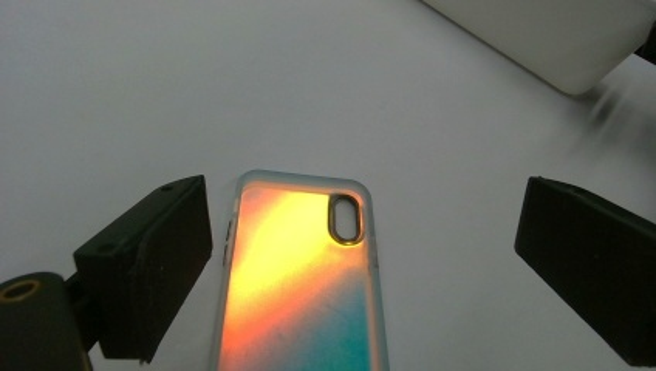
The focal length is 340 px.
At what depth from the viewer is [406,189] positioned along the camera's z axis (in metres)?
0.21

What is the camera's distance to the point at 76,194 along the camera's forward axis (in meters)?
0.16

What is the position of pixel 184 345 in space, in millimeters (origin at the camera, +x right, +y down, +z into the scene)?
(-59, 65, 137)

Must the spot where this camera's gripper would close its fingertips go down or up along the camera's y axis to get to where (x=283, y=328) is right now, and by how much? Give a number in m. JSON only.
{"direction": "down", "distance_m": 0.062}

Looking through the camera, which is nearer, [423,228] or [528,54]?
[423,228]

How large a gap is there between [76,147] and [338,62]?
0.19m

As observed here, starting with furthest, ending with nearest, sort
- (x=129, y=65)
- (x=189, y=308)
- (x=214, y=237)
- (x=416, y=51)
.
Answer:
(x=416, y=51)
(x=129, y=65)
(x=214, y=237)
(x=189, y=308)

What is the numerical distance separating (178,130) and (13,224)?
0.09m

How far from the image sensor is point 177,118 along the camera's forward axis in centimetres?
20.3

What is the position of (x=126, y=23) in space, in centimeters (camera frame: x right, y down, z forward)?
(-14.7, -11.8, 24.2)

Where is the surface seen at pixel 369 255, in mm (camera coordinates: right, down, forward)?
(22, 38, 181)

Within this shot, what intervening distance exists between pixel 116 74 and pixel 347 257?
18.4 centimetres

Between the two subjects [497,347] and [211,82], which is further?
[211,82]

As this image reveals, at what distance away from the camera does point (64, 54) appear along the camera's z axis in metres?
0.21

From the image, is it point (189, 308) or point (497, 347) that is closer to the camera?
point (189, 308)

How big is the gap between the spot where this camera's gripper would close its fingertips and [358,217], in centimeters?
8.3

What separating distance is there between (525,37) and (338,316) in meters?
0.33

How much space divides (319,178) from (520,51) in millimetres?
272

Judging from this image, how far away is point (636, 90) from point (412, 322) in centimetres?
40.9

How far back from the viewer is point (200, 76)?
22.9 centimetres

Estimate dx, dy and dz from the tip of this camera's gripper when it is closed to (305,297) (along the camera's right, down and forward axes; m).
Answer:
(-0.021, 0.051, 0.048)

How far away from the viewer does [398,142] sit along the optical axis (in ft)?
0.78

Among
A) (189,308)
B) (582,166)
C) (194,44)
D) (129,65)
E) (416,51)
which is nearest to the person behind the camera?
(189,308)

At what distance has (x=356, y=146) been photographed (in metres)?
0.23

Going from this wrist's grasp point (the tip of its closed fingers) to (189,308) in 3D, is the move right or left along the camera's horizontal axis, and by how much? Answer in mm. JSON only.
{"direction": "left", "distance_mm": 70}

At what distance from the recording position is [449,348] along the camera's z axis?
0.16 m

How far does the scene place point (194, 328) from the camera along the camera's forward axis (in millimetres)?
141
